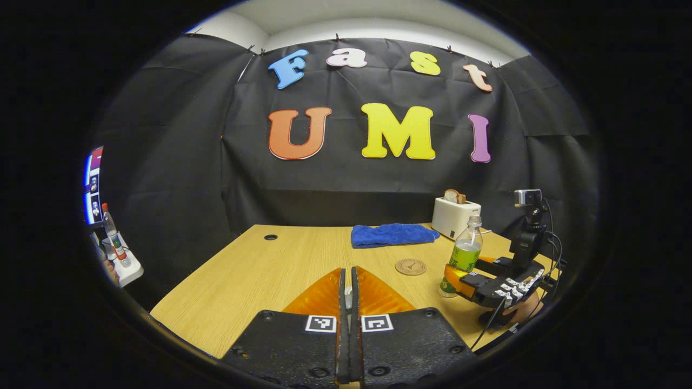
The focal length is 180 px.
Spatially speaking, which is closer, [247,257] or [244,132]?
[247,257]

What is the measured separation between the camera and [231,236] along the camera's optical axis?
0.74 metres

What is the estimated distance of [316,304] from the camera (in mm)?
84

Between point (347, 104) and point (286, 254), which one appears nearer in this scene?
point (286, 254)

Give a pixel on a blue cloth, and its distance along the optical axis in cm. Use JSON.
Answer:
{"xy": [391, 235], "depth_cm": 58.8}

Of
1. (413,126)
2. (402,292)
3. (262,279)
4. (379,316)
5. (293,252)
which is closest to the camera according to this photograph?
(379,316)

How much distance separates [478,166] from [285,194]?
950 millimetres

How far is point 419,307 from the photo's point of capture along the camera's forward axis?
252 millimetres

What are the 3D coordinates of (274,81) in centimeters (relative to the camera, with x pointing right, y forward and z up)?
(-39.7, 70.6, 74.9)

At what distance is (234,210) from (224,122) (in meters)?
0.54

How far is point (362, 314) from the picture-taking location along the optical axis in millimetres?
74

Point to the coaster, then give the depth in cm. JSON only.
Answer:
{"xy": [410, 266], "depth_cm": 41.1}

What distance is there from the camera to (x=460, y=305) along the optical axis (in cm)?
22.4

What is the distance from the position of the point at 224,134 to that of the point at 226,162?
176mm

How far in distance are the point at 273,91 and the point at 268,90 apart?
1.13 inches

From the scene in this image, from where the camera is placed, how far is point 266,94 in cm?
70.5

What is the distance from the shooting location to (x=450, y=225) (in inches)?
22.06

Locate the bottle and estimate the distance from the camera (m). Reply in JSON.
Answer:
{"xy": [462, 254], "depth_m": 0.228}

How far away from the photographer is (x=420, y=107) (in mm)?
664

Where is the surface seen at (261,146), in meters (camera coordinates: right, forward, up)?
(-0.393, 0.717, 0.277)
